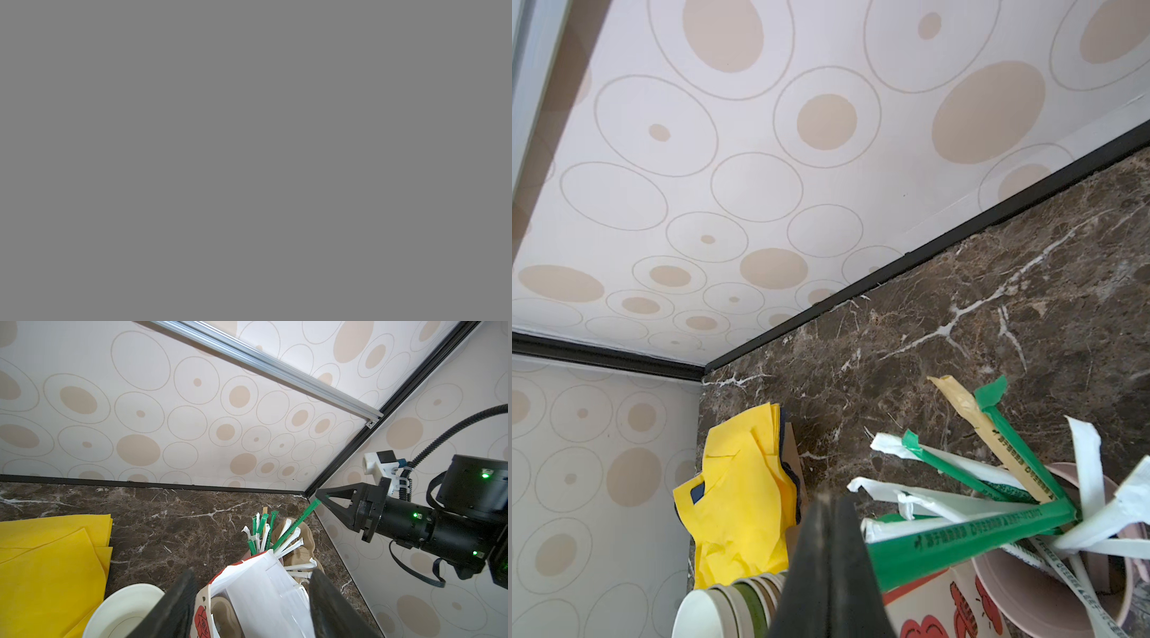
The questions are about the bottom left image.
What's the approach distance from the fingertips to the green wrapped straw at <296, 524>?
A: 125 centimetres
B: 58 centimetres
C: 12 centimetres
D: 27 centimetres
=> D: 27 centimetres
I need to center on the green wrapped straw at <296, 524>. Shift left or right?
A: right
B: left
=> A: right
